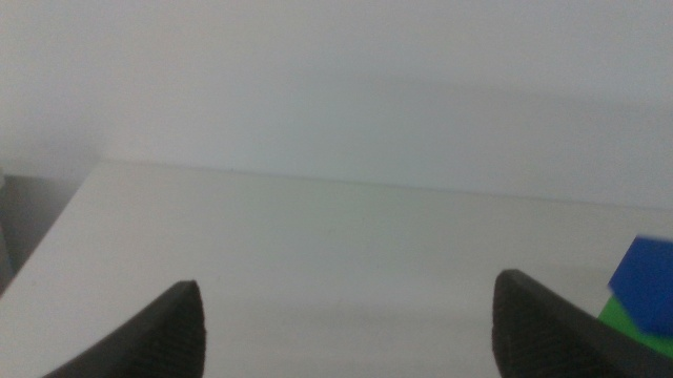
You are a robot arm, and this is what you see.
Question: Give the sideways, vertical and forward/back distances from the fingertips to the green cube at (631, 317). Round it. Reply in plain English.
Answer: The three-part move needed to put the fingertips on the green cube at (631, 317) is 8 inches to the right, 5 inches down and 7 inches forward.

Question: Which way, and how far, should the hand shift sideways to be centered on the blue cube at (643, 282)? Round it. Reply in plain English.
Answer: Seen from the wrist camera, the blue cube at (643, 282) is offset from the fingertips by 8 inches to the right.

Question: How much approach distance remains between the fingertips and the blue cube at (643, 282)? Round it. Reply in plain English.
Answer: Along the tool axis, the blue cube at (643, 282) sits beyond the tool tip by 7 inches.

